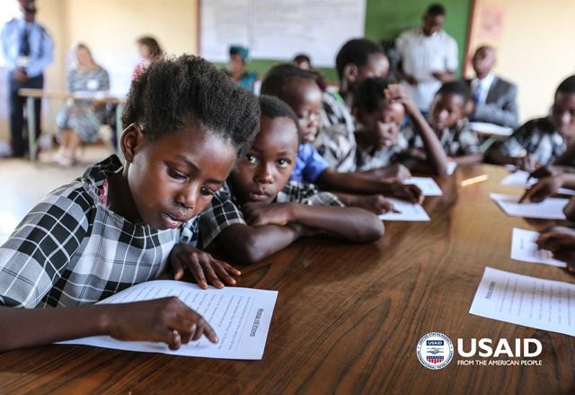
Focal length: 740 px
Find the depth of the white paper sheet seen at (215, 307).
1090 mm
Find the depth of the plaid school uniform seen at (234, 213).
1331 mm
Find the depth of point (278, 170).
1433 mm
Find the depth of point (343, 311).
1107 mm
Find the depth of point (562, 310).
1149 mm
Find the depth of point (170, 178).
1116 mm
